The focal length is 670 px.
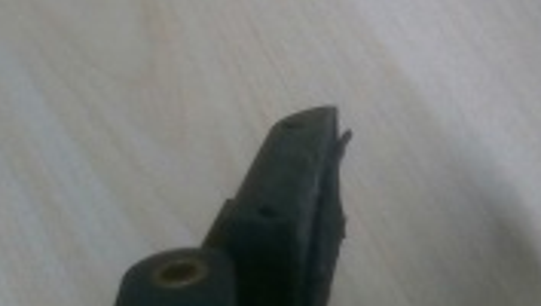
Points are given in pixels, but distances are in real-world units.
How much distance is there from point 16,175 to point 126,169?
23 millimetres

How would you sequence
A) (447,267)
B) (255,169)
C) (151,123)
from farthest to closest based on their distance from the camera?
1. (151,123)
2. (447,267)
3. (255,169)

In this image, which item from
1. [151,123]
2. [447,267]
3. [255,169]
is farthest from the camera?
[151,123]

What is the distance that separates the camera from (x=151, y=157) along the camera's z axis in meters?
0.144

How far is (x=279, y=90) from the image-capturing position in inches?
5.59

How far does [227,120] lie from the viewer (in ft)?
0.468

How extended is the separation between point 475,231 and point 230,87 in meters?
0.059

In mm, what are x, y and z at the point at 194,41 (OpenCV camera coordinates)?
(-16, -24, 149)

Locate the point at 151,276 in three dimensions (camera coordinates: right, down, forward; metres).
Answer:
(-0.011, 0.012, 0.071)

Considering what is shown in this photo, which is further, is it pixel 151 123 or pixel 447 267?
pixel 151 123

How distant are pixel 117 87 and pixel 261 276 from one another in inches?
3.39

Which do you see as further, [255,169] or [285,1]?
[285,1]

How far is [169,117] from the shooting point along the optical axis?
0.145 m

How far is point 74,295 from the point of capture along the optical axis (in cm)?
13.9

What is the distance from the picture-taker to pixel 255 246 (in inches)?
2.91

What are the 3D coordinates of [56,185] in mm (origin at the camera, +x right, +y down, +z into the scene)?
(-42, 6, 146)

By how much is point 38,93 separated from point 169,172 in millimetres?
35

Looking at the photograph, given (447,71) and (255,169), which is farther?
(447,71)

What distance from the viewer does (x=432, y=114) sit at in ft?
0.439

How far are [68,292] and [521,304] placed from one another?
8.7 centimetres

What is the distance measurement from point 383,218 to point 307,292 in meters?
0.058

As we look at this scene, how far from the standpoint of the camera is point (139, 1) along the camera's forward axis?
0.507 ft

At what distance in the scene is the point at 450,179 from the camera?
130 mm
